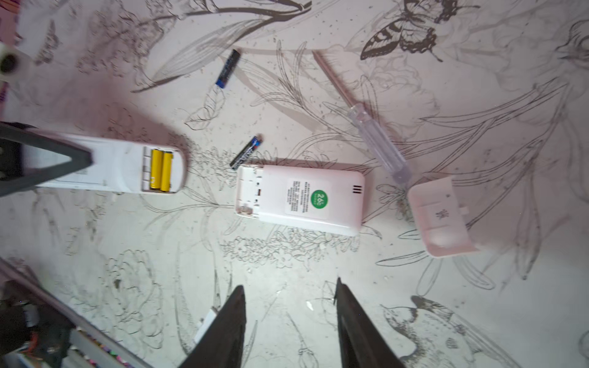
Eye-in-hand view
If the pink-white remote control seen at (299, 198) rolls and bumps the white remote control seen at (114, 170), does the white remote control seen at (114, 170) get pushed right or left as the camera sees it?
left
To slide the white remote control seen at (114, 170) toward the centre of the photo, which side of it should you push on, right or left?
left
